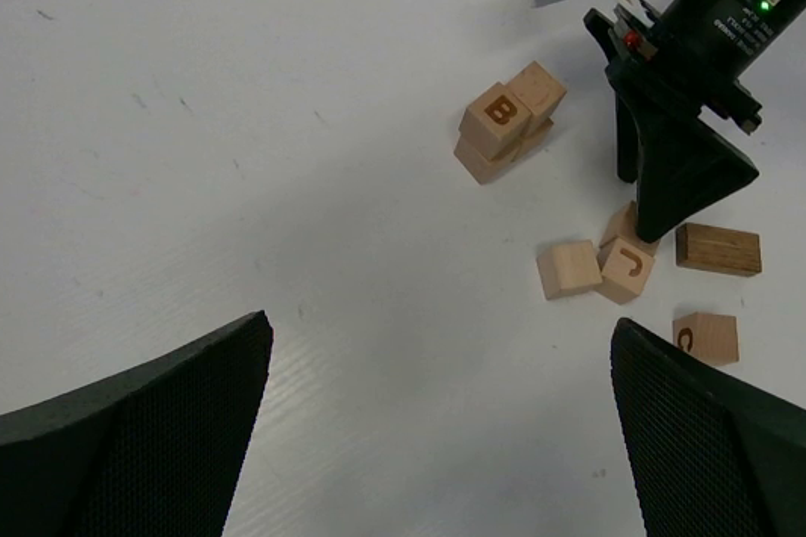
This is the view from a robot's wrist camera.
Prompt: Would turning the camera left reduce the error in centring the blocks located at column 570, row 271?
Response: No.

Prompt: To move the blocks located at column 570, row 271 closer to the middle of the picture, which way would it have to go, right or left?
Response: Left.

